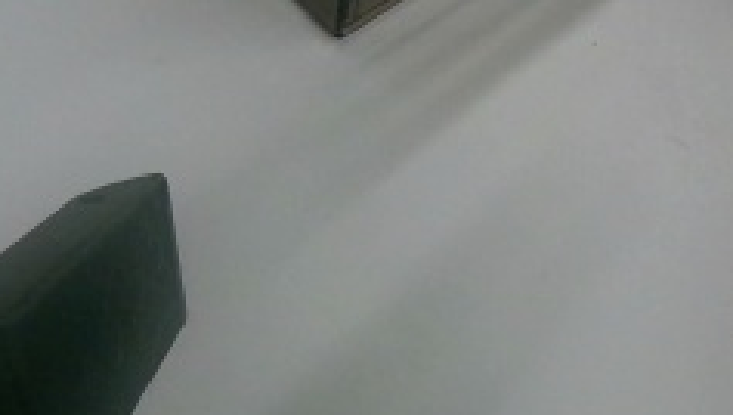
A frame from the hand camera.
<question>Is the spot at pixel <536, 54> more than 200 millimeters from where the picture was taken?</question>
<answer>yes</answer>
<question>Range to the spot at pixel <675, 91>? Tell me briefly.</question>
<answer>Measured from the camera, the spot at pixel <675, 91> is 246 millimeters away.</answer>
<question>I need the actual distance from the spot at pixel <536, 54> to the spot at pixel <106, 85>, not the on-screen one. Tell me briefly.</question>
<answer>Straight-line distance, the spot at pixel <536, 54> to the spot at pixel <106, 85>: 147 millimeters.</answer>
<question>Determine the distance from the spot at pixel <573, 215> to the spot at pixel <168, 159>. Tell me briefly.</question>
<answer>Between the spot at pixel <573, 215> and the spot at pixel <168, 159>, the distance is 128 millimeters.</answer>
